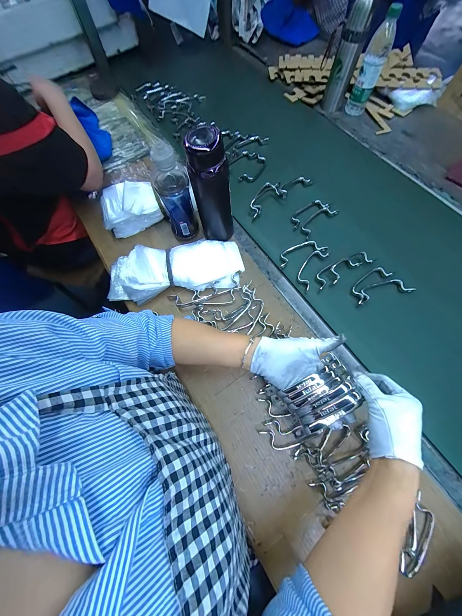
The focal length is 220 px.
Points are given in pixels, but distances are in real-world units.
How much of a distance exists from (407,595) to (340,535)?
218 millimetres

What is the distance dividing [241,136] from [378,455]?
34.10 inches

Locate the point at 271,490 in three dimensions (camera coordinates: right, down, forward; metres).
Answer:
(0.070, 0.317, 0.387)

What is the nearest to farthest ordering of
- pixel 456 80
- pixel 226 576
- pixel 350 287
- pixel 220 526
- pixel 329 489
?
pixel 226 576 → pixel 220 526 → pixel 329 489 → pixel 350 287 → pixel 456 80

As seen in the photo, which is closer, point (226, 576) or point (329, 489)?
point (226, 576)

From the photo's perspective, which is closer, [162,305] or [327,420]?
[327,420]

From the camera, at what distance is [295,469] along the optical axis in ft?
1.305

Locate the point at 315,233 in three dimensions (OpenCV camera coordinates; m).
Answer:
(0.214, -0.190, 0.568)

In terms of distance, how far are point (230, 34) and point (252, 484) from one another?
1.649 m

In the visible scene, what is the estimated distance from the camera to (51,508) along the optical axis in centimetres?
14.2

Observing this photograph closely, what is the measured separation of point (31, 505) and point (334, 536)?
33.1 centimetres

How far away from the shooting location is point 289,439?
410mm

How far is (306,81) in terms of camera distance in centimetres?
79.9

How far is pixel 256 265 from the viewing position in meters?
0.551

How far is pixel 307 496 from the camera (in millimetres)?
383

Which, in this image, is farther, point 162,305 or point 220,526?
point 162,305

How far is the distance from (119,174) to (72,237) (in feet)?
0.789

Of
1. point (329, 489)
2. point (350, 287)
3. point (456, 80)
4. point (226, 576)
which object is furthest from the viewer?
point (456, 80)

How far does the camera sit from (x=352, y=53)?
657 mm

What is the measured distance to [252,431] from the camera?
0.423 meters

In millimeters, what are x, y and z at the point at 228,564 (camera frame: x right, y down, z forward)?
(-3, 233, 203)

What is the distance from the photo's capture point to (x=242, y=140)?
2.332 ft

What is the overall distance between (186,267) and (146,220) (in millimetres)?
191
